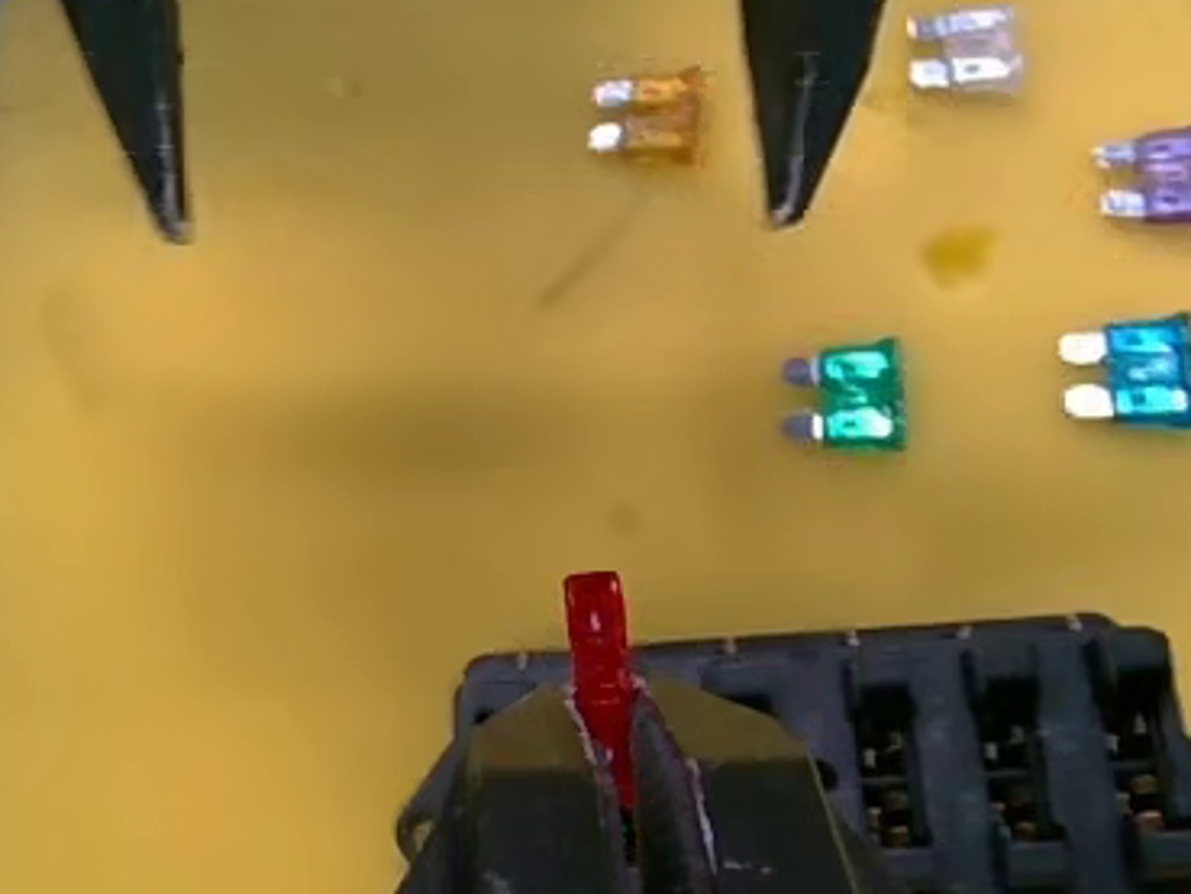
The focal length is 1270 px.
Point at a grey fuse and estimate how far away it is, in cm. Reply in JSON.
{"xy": [966, 50], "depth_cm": 22.1}
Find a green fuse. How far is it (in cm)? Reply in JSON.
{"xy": [853, 388], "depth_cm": 19.7}
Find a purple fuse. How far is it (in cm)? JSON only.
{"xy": [1176, 166], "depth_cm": 20.3}
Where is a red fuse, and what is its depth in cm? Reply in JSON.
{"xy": [598, 647], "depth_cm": 10.1}
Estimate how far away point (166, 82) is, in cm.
13.2
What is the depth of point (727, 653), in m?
0.167
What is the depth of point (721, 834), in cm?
7.3
